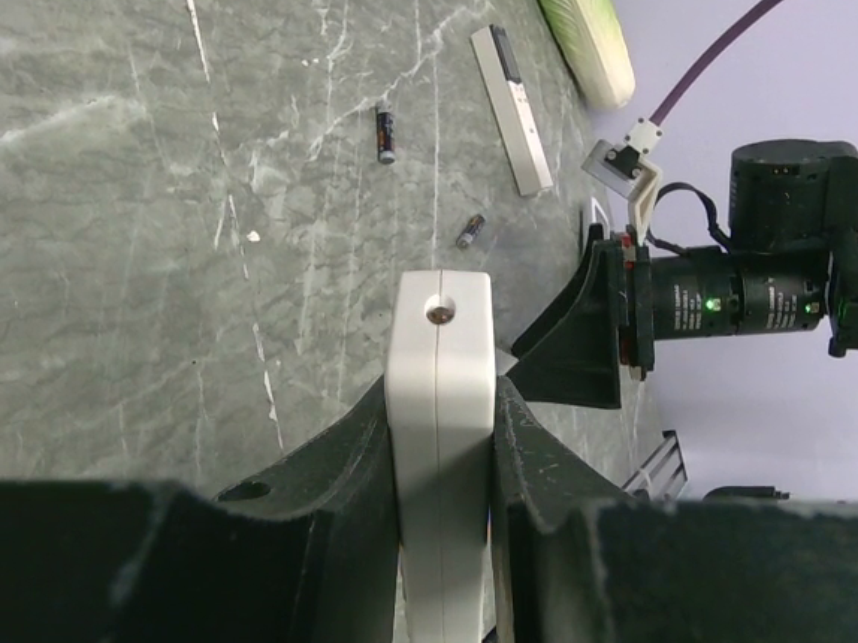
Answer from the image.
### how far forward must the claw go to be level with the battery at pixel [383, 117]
about 259 millimetres

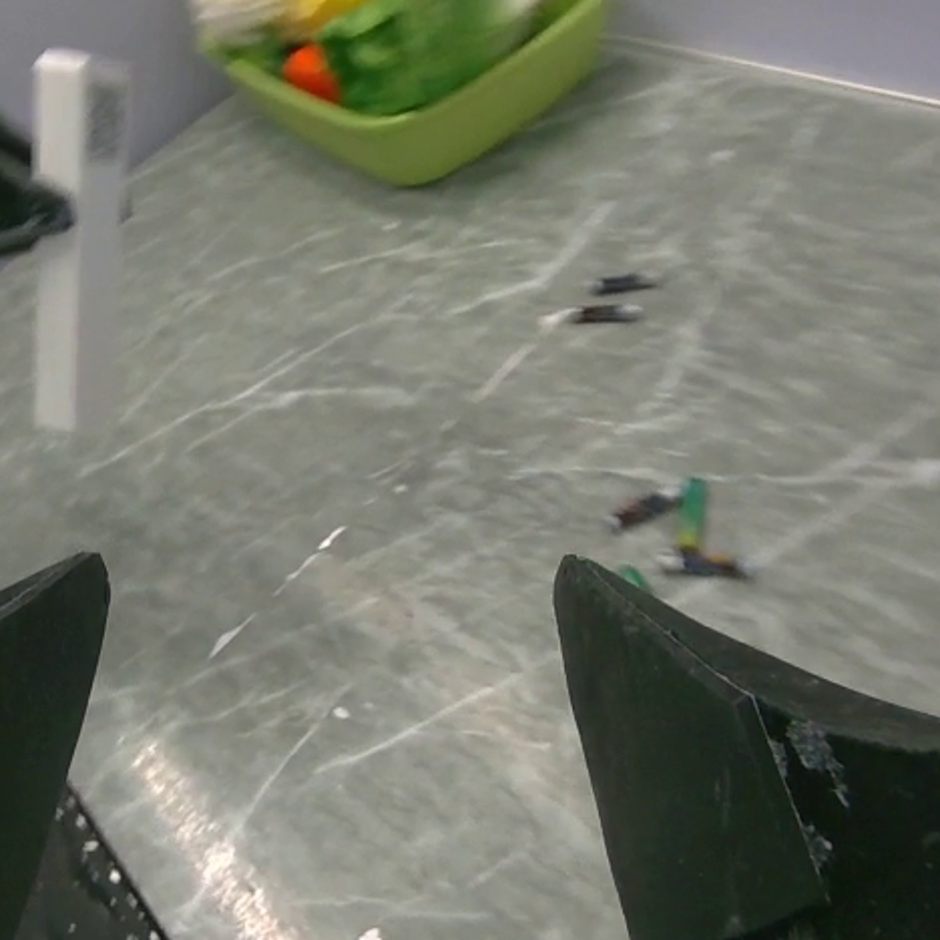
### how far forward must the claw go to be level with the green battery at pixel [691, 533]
about 165 millimetres

